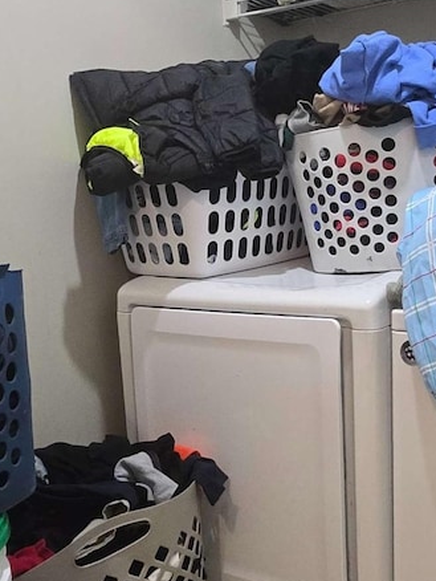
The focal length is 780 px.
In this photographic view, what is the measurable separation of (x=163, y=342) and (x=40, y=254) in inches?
11.6

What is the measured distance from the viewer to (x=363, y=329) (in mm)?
1216

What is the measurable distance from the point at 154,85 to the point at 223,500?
2.55 ft

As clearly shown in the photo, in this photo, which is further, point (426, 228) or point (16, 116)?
point (16, 116)

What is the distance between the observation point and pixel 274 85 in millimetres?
1434

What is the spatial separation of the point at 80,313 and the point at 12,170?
12.3 inches

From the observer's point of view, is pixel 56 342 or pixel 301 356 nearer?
pixel 301 356

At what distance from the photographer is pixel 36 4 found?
1.50m

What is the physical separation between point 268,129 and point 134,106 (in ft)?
0.82

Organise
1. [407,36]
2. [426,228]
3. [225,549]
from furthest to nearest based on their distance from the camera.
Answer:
[407,36]
[225,549]
[426,228]

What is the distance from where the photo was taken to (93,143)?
1443mm

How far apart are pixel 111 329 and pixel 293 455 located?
1.78 ft

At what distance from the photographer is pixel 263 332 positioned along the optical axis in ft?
4.34

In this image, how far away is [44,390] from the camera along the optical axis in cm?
155

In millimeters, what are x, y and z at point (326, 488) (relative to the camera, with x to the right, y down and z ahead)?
(184, 336, 1291)

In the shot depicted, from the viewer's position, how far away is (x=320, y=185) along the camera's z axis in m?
1.43

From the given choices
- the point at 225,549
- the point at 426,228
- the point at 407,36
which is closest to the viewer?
the point at 426,228

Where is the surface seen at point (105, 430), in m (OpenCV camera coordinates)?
(-0.24, 0.30, 1.68)

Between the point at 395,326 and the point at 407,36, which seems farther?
the point at 407,36

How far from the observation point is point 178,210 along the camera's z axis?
4.81ft

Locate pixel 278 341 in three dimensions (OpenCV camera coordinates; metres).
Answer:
(0.10, 0.09, 1.31)

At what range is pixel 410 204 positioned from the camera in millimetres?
1200

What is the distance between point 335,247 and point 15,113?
634mm
